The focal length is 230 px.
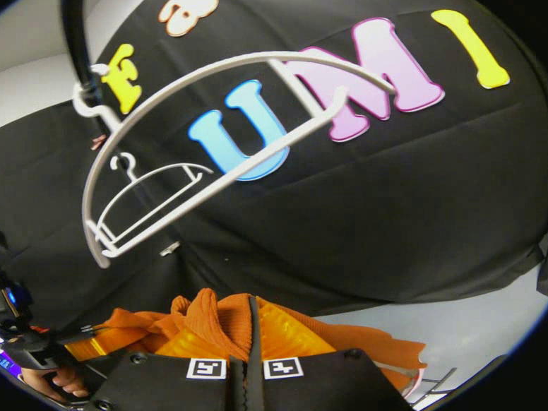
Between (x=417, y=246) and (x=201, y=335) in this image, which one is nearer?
(x=201, y=335)

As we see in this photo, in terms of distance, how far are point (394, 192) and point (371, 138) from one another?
0.198 metres

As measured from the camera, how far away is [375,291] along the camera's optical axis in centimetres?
89.3

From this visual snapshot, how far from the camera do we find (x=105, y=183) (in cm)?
93.9

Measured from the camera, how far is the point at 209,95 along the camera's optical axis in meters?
0.633

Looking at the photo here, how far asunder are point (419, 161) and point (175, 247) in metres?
1.119

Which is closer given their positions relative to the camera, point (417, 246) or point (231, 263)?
point (417, 246)

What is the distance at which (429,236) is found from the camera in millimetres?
650

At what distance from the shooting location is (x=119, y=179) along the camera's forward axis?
939 millimetres

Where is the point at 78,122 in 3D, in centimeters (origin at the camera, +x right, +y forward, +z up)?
(-104.0, 79.9, 50.8)

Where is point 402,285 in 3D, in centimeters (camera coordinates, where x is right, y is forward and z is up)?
(57.5, 82.2, -39.6)

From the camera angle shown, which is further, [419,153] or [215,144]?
[215,144]

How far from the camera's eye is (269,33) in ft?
1.540

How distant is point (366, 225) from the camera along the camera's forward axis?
2.326 feet

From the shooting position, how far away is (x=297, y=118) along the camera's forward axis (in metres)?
0.591

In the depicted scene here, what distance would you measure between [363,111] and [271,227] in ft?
1.816

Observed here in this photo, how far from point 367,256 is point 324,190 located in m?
0.345

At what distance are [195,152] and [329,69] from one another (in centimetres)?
55.1

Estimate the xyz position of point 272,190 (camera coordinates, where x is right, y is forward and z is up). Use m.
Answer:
(-0.005, 0.749, 0.057)

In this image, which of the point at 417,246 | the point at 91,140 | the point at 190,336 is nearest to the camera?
the point at 190,336

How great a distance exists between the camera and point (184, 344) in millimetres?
80

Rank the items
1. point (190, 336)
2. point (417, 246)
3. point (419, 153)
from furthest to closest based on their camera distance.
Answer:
point (417, 246)
point (419, 153)
point (190, 336)

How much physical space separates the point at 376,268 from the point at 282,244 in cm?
39.3
